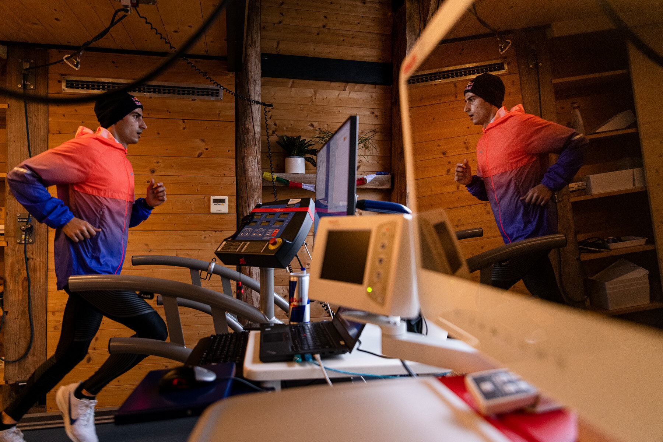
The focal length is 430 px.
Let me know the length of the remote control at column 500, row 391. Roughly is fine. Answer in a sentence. Physically, the remote control at column 500, row 391 is about 121 mm in length.
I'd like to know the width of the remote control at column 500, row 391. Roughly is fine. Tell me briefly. The remote control at column 500, row 391 measures 75 mm across.
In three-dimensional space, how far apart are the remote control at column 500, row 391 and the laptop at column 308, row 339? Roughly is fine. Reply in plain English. Straight-line distance, the remote control at column 500, row 391 to the laptop at column 308, row 339: 582 mm.
